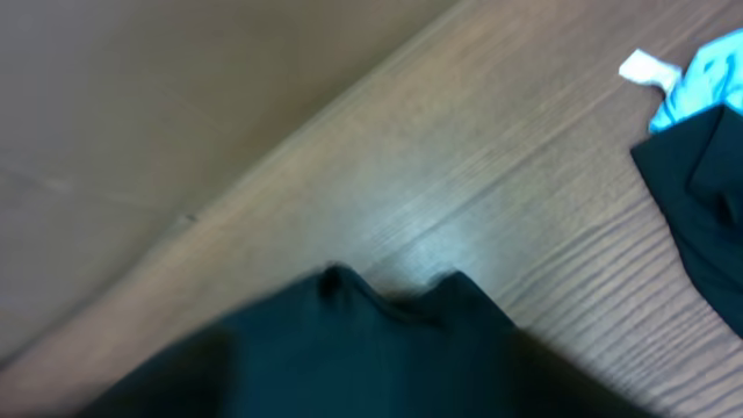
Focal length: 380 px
Say whether the arm needs to shift left or right to align with the dark fabric at (690, 157).
right
How far forward is the dark fabric at (690, 157), measured from the fingertips along where the gripper points?
22.6 cm
